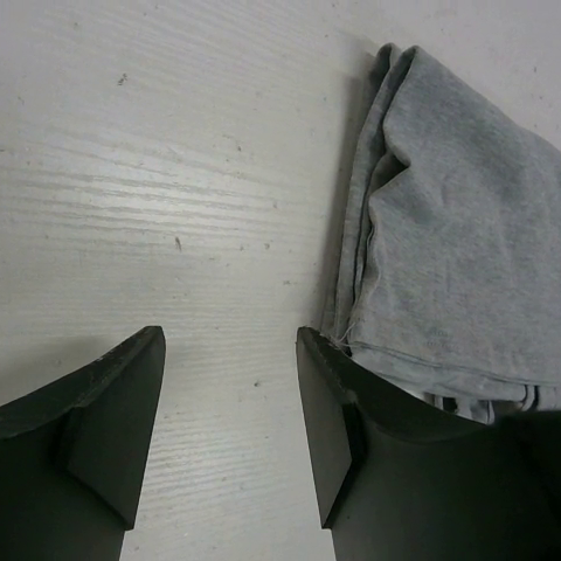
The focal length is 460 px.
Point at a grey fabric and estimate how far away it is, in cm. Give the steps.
Position in the image: (468, 213)
Edge pixels: (439, 398), (489, 102)
Apparent size = √((489 − 439)² + (398 − 102)²) = 300 px
Real size ≈ 16.5 cm
Distance from the camera = focal length × real size / apparent size = 460 × 16.5 / 300 = 25.3 cm
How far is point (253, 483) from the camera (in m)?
0.21
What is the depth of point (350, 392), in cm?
8.9
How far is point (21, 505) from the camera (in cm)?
6.0
